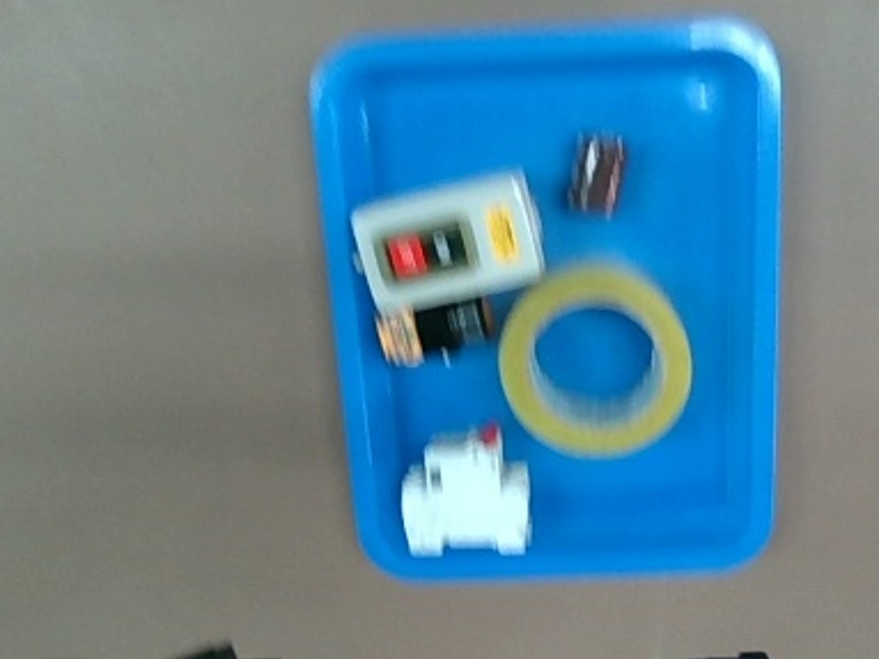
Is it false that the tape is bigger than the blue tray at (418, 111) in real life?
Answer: yes
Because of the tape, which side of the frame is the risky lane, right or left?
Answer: right
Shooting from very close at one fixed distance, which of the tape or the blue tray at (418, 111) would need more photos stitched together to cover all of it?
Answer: the blue tray
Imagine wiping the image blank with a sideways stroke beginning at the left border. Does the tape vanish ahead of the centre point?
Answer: no
